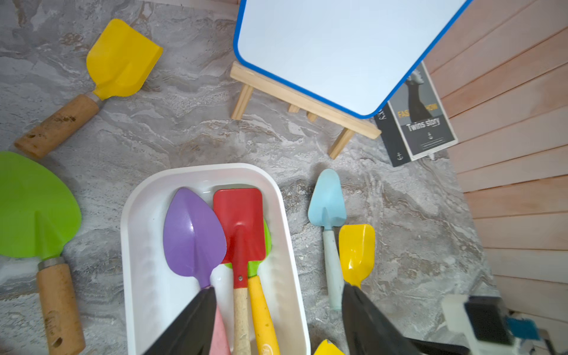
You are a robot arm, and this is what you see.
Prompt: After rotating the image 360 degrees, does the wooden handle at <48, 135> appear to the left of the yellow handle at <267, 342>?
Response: Yes

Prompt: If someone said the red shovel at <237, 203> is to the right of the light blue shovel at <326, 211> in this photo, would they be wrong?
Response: Yes

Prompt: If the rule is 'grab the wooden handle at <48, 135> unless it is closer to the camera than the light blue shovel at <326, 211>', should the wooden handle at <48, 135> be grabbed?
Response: No

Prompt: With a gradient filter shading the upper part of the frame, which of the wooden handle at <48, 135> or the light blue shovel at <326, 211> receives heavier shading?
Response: The wooden handle

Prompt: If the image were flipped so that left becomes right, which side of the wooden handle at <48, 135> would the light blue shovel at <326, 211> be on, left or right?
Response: Left

